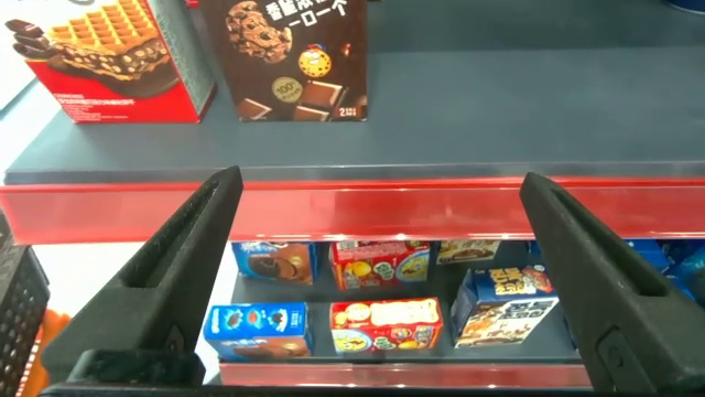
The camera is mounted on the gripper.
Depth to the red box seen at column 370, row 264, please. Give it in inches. 20.7 in, roughly.
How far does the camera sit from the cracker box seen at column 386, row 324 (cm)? Its depth is about 45.2 cm.
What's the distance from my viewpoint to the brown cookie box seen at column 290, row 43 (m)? Approximately 0.198 m.
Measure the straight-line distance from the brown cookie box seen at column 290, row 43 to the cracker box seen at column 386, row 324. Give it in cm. That's roughly 35.9 cm.
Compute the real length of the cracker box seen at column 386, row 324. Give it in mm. Maybe 140 mm.
